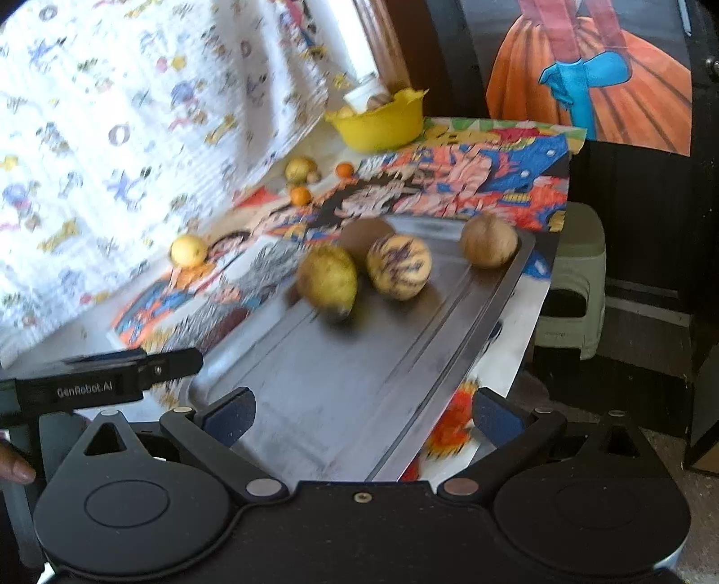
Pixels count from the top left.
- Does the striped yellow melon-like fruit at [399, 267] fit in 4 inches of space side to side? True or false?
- true
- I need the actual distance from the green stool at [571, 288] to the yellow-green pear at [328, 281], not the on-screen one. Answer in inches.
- It's about 27.2 inches.
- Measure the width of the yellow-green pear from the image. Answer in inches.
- It's about 2.2 inches across.
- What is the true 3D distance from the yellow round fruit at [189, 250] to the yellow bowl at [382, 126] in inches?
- Close to 15.7 inches.
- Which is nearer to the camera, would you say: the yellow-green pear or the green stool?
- The yellow-green pear is the nearer one.
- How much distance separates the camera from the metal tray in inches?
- Maybe 8.9 inches.
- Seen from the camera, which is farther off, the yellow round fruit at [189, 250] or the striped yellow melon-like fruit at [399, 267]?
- It would be the yellow round fruit.
